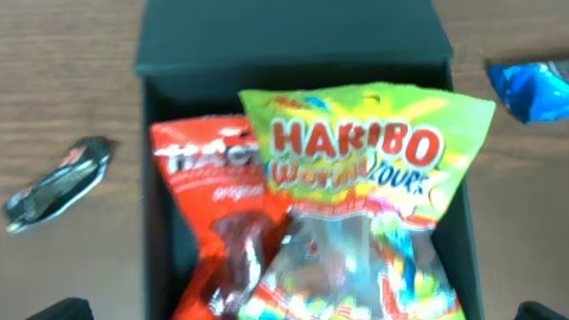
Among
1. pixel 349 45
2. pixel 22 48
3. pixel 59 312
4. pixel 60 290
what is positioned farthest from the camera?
pixel 22 48

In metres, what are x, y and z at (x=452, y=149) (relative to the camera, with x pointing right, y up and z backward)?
(0.099, 0.006, -0.262)

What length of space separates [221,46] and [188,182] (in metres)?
0.089

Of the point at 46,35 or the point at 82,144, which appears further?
the point at 46,35

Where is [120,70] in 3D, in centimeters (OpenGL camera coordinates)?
(-13.0, 7.1, -36.2)

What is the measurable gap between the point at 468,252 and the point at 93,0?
342 millimetres

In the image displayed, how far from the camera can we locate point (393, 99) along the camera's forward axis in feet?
0.865

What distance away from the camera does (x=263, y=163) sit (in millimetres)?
268

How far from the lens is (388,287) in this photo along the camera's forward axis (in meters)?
0.259

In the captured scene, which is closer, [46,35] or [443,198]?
[443,198]

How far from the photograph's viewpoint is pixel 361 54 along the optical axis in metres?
0.283

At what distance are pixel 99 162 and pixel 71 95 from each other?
0.218 ft

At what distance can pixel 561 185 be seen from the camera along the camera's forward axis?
0.352 meters

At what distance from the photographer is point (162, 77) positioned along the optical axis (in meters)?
0.285

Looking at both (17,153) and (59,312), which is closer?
(59,312)

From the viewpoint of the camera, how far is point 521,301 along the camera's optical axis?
334 millimetres

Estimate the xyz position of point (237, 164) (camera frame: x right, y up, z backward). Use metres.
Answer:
(-0.029, -0.003, -0.287)

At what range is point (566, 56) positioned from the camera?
373 mm

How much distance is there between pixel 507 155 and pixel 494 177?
0.071 feet

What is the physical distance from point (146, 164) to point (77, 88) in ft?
0.422

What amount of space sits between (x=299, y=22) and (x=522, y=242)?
0.778 feet

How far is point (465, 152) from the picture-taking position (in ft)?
0.857

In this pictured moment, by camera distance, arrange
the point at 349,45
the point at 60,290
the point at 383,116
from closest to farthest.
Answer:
the point at 383,116
the point at 349,45
the point at 60,290
